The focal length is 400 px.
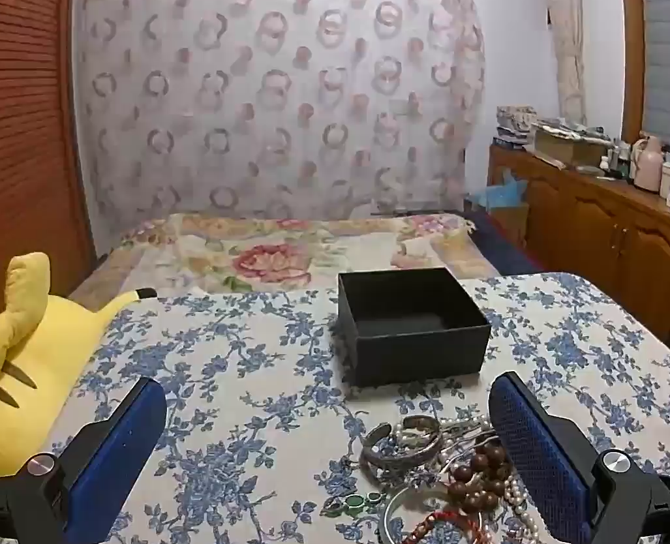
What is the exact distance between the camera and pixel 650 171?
51.70 inches

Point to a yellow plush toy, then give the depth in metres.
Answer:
[16,377], 0.449 metres

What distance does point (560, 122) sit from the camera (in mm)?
1754

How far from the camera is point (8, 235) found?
753 mm

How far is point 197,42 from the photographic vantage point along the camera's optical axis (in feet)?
5.900

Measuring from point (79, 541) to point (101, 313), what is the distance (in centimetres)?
71.9

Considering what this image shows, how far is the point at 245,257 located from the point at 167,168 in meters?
1.118

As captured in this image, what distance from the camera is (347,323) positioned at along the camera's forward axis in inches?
15.40

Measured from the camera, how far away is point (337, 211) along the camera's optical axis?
91.81 inches

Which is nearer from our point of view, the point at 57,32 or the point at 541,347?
the point at 541,347

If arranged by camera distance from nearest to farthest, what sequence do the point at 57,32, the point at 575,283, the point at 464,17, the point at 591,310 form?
the point at 591,310 < the point at 575,283 < the point at 57,32 < the point at 464,17

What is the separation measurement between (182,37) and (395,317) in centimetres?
204.3

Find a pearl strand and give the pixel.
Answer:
(515, 524)

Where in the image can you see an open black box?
[411, 325]

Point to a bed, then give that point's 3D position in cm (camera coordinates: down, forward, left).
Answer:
(303, 250), at (-7.4, 136.9, 10.7)

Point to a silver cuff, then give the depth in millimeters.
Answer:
[401,445], 287 millimeters

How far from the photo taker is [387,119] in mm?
2138

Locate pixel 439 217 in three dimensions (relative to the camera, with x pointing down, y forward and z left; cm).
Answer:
(-22.9, 164.8, -44.1)

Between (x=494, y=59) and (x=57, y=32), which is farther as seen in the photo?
(x=494, y=59)

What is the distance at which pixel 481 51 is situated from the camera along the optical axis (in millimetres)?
2000

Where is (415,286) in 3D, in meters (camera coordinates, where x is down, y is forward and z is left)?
(0.016, 0.462, -0.094)

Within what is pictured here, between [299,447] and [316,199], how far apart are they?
6.756ft
